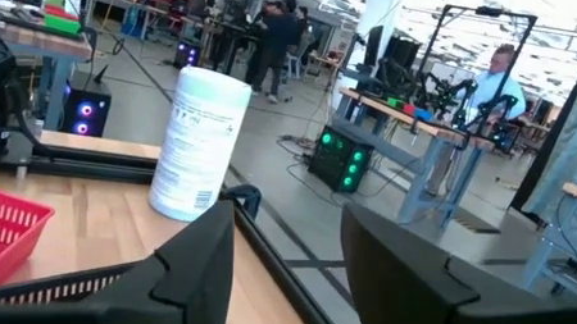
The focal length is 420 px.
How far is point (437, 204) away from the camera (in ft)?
11.723

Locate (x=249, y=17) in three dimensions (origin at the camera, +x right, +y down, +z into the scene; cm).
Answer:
(-48.2, -177.0, 500.4)

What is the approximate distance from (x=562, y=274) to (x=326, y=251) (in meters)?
1.606

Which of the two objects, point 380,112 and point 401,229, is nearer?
point 401,229

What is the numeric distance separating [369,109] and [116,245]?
11.858 ft

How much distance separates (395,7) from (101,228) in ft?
14.898

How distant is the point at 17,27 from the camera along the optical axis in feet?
5.258

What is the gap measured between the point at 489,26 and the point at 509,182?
192.1 cm

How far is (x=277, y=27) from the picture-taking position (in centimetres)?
488.7

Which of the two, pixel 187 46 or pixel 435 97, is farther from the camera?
pixel 187 46

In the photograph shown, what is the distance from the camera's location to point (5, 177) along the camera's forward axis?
549 millimetres

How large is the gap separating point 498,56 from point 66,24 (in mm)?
3224

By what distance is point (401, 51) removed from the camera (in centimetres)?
403.2

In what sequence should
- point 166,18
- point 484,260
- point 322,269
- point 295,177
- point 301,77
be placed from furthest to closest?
point 301,77
point 166,18
point 295,177
point 484,260
point 322,269

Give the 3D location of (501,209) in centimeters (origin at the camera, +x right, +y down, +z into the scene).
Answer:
(218.9, 48.6, 448.0)

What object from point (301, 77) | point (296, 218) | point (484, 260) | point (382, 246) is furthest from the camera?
point (301, 77)

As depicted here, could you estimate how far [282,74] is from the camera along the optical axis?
5.217 metres

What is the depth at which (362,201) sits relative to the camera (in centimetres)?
355.2

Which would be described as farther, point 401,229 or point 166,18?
point 166,18

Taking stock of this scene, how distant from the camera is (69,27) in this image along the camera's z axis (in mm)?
1813

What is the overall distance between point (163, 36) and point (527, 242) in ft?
14.499

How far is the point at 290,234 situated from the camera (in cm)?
258.4

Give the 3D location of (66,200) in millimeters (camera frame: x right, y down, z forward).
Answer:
(-307, 53, 550)
